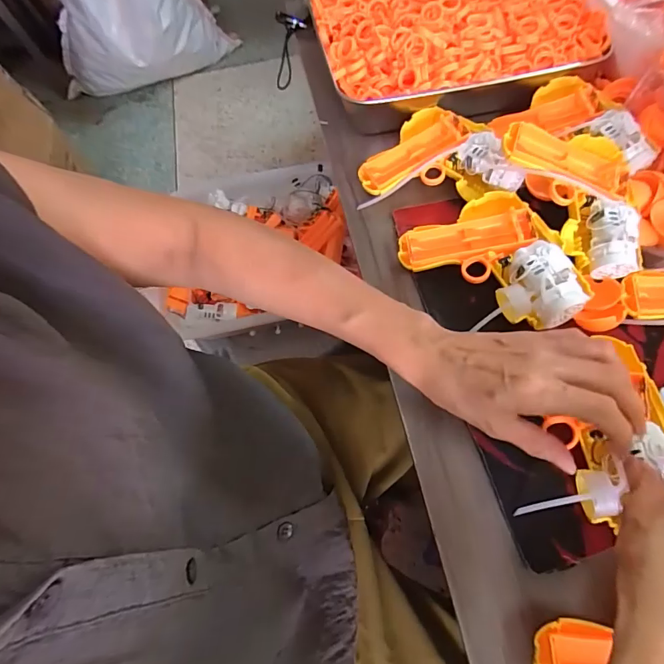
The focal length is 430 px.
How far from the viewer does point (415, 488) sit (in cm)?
93.9

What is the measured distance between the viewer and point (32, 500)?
0.194m

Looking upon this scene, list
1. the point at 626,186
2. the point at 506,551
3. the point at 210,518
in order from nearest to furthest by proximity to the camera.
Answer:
the point at 506,551
the point at 210,518
the point at 626,186

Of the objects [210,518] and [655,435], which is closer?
[655,435]

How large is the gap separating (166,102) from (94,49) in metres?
0.254

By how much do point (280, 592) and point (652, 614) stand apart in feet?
0.791

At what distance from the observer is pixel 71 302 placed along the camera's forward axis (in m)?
0.245

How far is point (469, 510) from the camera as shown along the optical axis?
30.3cm

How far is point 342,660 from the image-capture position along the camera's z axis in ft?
1.050

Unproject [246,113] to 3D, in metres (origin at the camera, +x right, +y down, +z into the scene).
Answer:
(-0.286, -0.767, 1.508)

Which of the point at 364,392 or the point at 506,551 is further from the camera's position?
the point at 364,392

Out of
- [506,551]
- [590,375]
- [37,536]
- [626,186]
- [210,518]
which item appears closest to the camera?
[37,536]

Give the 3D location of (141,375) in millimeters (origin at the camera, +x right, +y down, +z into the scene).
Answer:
(-123, 28, 303)

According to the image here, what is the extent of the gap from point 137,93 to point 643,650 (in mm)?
1847

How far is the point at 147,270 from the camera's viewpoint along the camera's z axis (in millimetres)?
301

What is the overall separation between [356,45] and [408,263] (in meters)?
0.257

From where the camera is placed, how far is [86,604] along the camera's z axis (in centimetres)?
19.8

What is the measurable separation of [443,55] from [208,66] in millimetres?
1486

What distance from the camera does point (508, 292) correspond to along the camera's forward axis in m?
0.329

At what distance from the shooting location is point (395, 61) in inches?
17.05

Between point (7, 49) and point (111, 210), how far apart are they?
1.629 m

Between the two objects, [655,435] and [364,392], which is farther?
[364,392]

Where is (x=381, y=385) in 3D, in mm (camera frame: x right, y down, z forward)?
(64, 63, 513)
